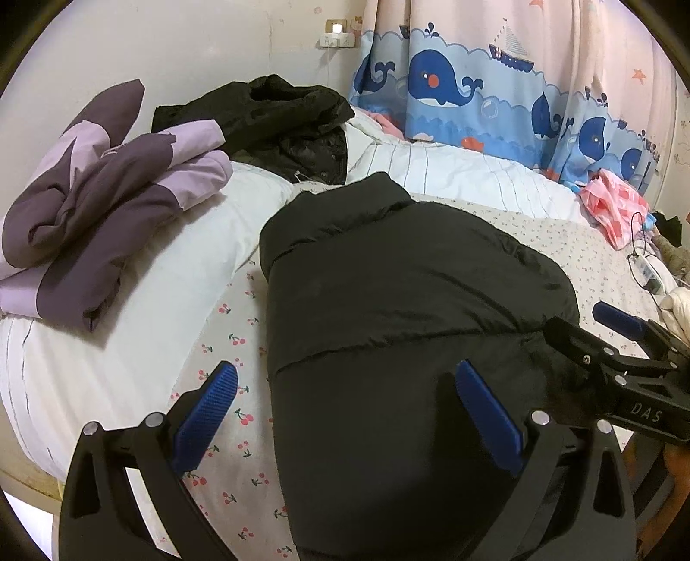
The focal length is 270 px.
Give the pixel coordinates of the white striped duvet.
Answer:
(108,345)

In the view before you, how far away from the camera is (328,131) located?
2.049ft

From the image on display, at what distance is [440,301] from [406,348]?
0.121 ft

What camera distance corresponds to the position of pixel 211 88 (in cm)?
59.2

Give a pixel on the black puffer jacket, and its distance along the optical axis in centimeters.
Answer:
[400,302], 15.6 centimeters

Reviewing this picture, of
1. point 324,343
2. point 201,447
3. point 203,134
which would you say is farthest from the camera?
point 203,134

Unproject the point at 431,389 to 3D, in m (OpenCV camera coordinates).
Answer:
(0.043, 0.051, 0.122)

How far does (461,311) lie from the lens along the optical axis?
0.489 ft

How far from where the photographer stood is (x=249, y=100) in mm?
473

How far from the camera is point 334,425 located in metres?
0.118

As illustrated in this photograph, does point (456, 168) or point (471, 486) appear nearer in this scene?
point (471, 486)

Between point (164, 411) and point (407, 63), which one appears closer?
point (164, 411)

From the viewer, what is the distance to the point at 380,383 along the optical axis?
0.127 m

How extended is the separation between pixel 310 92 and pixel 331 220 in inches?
18.51

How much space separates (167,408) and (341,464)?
17.1 cm

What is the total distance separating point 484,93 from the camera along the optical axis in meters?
0.697

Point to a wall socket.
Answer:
[339,36]

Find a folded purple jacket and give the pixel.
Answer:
(99, 215)

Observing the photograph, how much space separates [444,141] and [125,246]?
40.70 inches

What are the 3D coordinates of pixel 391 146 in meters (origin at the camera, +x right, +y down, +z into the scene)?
(0.149, -0.465, 0.770)

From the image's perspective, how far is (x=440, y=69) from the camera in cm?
67.0
